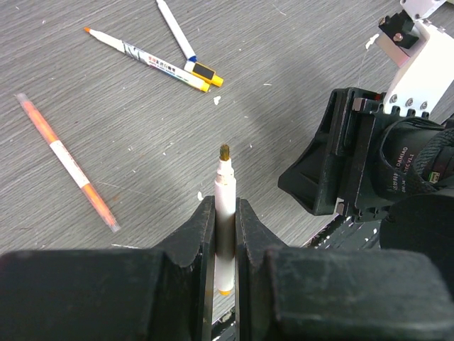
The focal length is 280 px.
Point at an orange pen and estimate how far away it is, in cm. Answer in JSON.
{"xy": [51, 138], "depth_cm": 25.4}
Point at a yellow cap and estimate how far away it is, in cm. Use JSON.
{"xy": [216, 81], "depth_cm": 29.9}
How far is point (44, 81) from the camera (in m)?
0.263
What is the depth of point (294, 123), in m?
0.328
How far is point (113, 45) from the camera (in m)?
0.277
